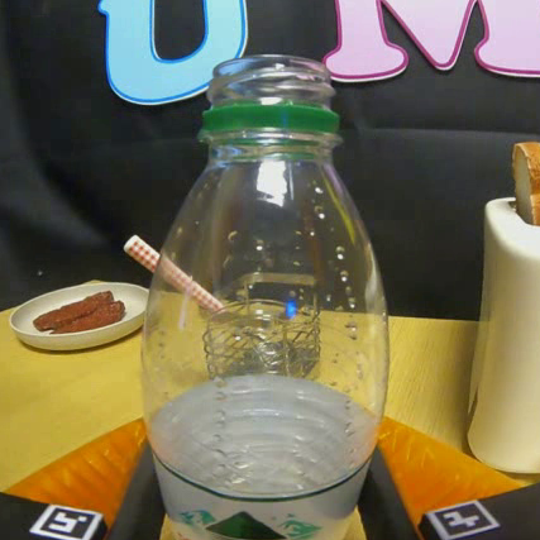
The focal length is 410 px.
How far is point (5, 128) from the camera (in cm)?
81.6
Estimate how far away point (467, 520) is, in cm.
6.1
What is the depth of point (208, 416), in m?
0.086
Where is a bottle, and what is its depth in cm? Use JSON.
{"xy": [261, 348], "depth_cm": 8.5}
